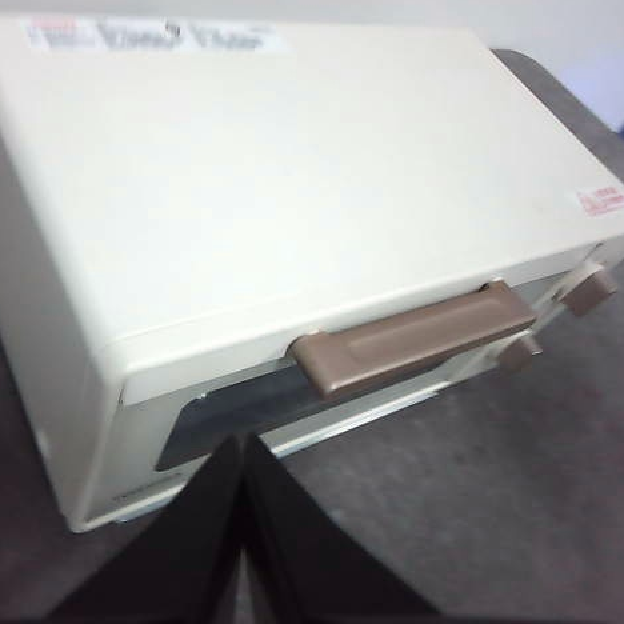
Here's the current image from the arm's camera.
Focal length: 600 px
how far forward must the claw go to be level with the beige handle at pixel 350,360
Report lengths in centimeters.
about 12.4 centimeters
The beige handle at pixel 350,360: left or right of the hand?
right
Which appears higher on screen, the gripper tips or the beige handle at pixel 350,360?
the beige handle at pixel 350,360
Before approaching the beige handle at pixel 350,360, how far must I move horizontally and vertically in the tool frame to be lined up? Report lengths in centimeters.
right by 4.3 centimeters, down by 3.9 centimeters
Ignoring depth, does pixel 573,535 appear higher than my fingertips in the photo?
no
